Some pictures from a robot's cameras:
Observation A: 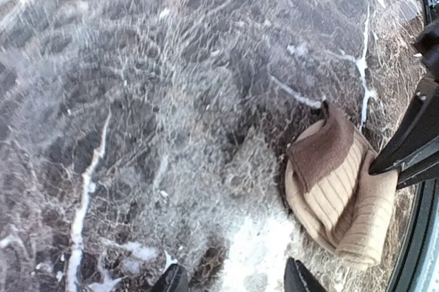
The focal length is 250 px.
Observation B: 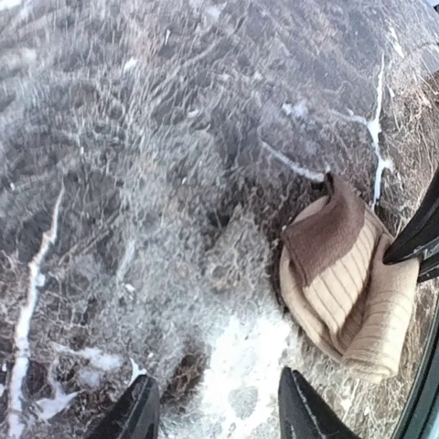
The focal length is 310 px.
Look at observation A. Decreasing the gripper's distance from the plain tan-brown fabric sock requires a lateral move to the right.
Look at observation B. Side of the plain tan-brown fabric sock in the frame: right.
